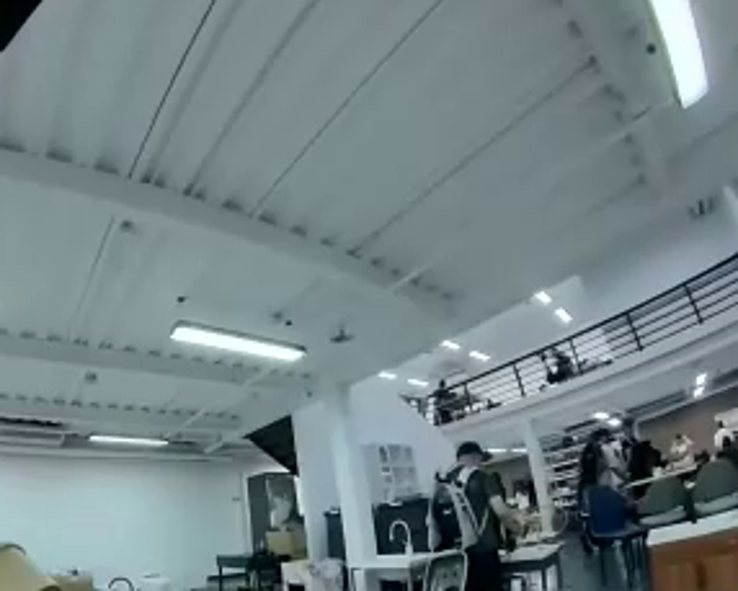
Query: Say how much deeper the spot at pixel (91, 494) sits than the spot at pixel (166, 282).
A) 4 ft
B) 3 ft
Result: A
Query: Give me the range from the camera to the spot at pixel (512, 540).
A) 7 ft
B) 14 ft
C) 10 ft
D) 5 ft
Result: C
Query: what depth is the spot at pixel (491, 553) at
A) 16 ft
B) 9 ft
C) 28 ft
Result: B
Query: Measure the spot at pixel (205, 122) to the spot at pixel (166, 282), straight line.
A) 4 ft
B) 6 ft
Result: A
